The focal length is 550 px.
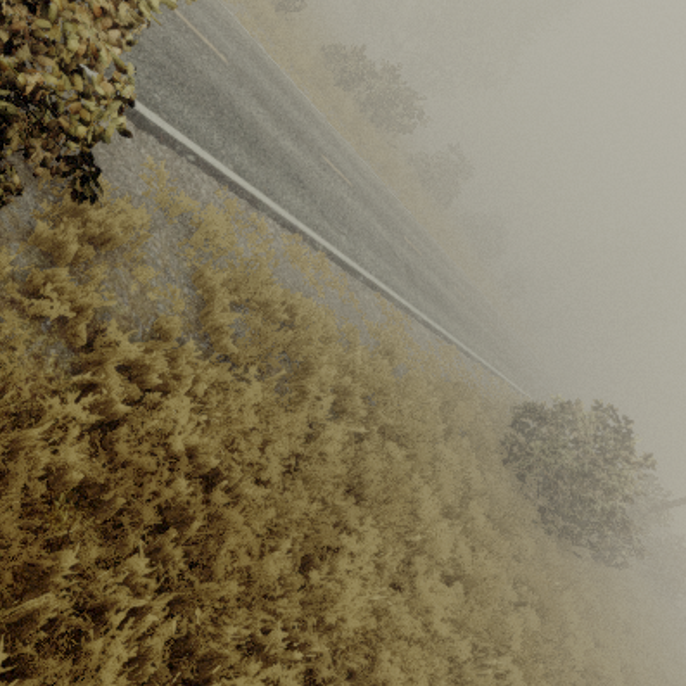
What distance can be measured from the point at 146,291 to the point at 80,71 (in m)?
2.45

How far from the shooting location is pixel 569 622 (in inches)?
547

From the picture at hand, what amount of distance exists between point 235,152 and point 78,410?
6330 mm

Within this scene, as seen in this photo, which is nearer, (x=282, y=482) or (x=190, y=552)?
(x=190, y=552)

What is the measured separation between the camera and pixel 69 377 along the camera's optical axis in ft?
14.3

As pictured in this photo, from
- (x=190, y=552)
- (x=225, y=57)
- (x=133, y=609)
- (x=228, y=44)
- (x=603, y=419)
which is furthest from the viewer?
(x=603, y=419)

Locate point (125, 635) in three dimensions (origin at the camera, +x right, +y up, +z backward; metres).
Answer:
(-1.31, -1.71, -3.45)

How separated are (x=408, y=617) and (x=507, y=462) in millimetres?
9939

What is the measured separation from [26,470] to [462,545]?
781 cm

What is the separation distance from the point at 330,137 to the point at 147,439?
14221 mm

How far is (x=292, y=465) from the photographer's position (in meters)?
6.66

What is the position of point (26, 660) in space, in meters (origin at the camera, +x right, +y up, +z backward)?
(-1.78, -1.75, -3.20)

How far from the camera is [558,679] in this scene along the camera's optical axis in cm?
1160

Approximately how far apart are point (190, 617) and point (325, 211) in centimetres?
923

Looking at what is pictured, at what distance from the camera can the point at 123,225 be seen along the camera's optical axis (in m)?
5.25

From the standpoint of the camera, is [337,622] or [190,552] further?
[337,622]

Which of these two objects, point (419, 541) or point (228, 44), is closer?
point (419, 541)

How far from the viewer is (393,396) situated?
406 inches

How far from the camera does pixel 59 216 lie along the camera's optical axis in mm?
4780

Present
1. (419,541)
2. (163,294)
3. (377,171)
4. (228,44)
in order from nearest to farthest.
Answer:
(163,294) → (419,541) → (228,44) → (377,171)

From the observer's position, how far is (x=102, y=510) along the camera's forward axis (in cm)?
414

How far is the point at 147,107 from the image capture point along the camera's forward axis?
686cm

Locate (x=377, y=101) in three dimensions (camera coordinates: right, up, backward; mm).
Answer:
(1655, 11695, -25508)
